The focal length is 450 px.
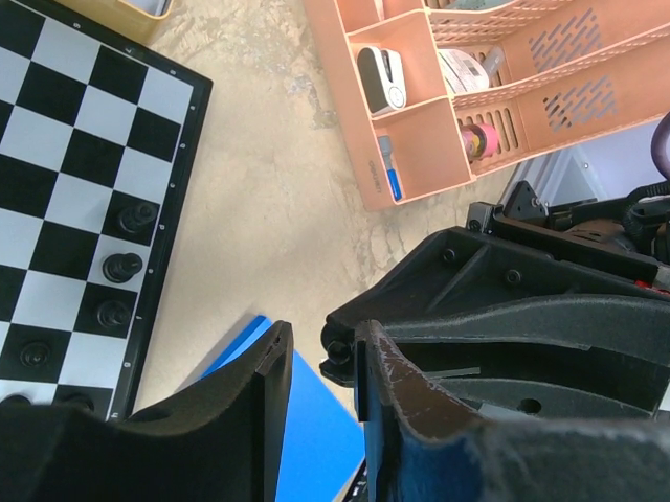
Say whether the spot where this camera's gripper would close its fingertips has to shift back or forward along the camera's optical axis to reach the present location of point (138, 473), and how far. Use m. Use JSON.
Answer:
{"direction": "back", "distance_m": 0.104}

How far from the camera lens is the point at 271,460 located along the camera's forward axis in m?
0.099

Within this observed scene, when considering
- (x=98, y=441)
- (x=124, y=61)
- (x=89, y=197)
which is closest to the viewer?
(x=98, y=441)

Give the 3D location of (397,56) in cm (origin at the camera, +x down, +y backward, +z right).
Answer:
(-18.8, -43.4, 6.1)

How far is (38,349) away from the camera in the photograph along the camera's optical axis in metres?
0.269

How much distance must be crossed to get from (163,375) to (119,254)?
0.093 metres

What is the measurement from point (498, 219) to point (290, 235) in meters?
0.229

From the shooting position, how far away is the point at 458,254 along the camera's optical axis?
0.185m

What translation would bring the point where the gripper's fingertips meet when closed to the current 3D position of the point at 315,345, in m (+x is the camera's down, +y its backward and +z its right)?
(0.059, -0.257, -0.015)

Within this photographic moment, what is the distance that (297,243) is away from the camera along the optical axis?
40.5 centimetres

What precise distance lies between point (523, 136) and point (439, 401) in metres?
0.621

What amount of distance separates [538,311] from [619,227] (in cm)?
13.7

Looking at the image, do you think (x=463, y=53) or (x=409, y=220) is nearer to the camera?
(x=409, y=220)

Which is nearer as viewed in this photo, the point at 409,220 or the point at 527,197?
the point at 409,220

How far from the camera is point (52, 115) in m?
0.288

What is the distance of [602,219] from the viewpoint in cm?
27.1

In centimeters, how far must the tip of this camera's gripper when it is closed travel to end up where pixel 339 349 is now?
1.4

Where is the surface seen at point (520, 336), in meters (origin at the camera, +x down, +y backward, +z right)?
(0.031, -0.159, 0.067)

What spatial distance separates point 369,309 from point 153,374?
8.78 inches

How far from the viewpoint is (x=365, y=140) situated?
1.403ft

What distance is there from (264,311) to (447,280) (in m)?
0.229

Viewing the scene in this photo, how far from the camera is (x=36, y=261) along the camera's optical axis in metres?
0.274

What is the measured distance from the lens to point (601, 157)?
0.745 m

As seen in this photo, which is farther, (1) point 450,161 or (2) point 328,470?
(1) point 450,161

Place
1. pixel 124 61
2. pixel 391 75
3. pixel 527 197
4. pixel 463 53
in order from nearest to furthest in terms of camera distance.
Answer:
pixel 124 61 → pixel 391 75 → pixel 463 53 → pixel 527 197

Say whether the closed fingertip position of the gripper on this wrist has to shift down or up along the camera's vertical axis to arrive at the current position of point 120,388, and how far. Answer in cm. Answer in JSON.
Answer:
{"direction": "down", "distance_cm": 6.3}

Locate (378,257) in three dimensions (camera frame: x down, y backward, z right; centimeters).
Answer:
(0.7, -46.1, 4.5)
